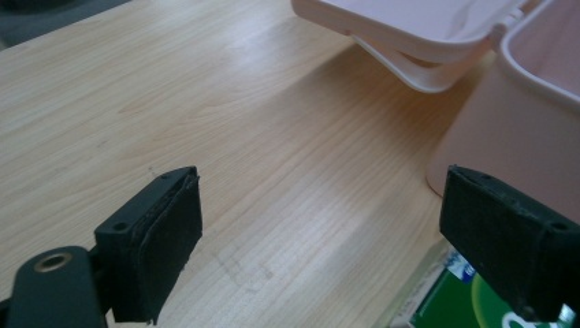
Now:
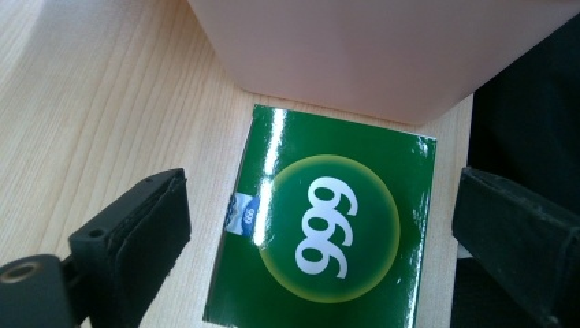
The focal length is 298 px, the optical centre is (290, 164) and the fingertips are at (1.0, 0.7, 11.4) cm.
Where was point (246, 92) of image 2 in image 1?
[429, 191]
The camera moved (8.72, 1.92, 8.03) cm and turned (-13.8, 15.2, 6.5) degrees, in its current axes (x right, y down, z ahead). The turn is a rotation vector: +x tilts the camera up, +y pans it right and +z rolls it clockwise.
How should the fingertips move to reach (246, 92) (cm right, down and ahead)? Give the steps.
In image 1: (429, 191)
Lens distortion: small
Without the rotation = (429, 191) rotated by (13.8, -15.2, -6.5) degrees = (340, 109)
Disparity in x = 340 - 246 = 94 px
Pixels from centre = 340 - 290 = 50 px
Depth = (focal length * move right - pixels from centre * move ahead) / disparity = (298 * 8.72 - 50 * 8.03) / 94 = (2598.56 - 401.5) / 94 = 2197.06 / 94 = 23.4 cm
Right of the camera = (x - centre x) * depth / focal length = (246 - 290) * 23.4 / 298 = -3.5 cm
Down from the camera = (y - centre y) * depth / focal length = (92 - 164) * 23.4 / 298 = -5.7 cm
From the fingertips = (right, down, depth) - fingertips = (-3.5, -5.7, 23.4) - (1.0, 0.7, 11.4) = (-4.5, -6.4, 12.0) cm
Would closing now pinch that exact spot? no
